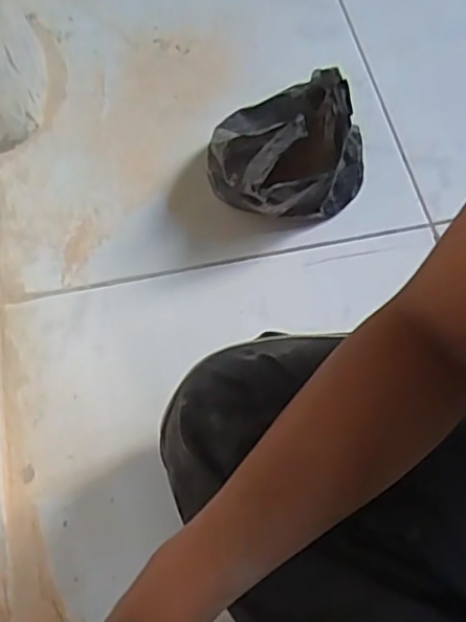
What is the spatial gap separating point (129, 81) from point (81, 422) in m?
0.447

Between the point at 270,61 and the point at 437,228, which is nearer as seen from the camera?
the point at 437,228

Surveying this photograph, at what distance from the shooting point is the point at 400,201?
743mm

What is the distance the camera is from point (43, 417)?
64.8 cm

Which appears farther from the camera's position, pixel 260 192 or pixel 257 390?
pixel 260 192

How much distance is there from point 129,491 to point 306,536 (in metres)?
0.269

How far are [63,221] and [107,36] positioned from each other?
28.1cm

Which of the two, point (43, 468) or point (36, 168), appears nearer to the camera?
point (43, 468)

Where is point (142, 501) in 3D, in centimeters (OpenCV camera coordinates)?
(-8.6, 18.2, 61.4)

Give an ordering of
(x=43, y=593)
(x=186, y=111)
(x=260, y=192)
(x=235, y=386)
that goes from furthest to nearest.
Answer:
1. (x=186, y=111)
2. (x=260, y=192)
3. (x=43, y=593)
4. (x=235, y=386)

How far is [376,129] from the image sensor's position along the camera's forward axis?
0.775 metres

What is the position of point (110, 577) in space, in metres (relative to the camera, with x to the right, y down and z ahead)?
(-0.112, 0.243, 0.584)

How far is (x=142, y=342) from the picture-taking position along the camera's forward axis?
682 millimetres

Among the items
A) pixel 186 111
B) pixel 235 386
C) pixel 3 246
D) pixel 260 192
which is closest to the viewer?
pixel 235 386

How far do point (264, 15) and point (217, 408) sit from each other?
631 millimetres

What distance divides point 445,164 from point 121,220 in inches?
15.31

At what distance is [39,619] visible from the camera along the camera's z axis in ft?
1.851

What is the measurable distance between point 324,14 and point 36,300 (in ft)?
1.786

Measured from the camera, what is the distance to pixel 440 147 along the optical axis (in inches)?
30.35

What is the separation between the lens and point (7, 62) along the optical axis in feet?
2.448

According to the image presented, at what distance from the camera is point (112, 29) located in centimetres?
85.5

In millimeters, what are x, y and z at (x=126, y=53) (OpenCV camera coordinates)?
(-138, -334, 840)

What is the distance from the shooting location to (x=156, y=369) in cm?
67.3
